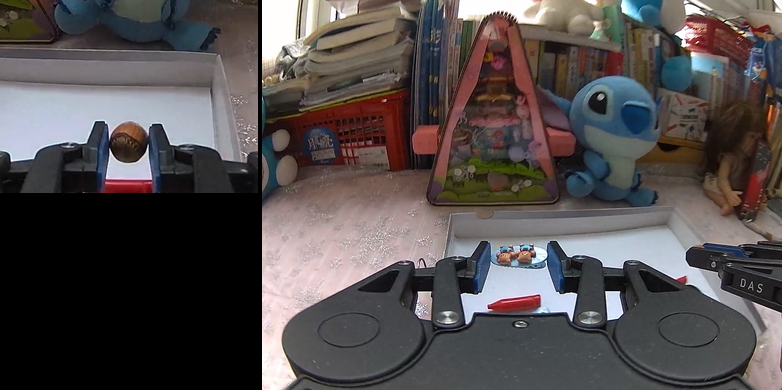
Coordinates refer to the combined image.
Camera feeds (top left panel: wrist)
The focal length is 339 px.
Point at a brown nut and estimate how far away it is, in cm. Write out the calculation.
Location: (128, 142)
Edge pixels: (129, 121), (129, 163)
Apparent size = 163 − 121 = 42 px
Physical size ≈ 1.7 cm
Distance from the camera = focal length × physical size / apparent size = 339 × 1.7 / 42 = 13.7 cm
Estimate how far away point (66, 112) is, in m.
0.26
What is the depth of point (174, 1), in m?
0.30
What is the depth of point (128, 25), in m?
0.31
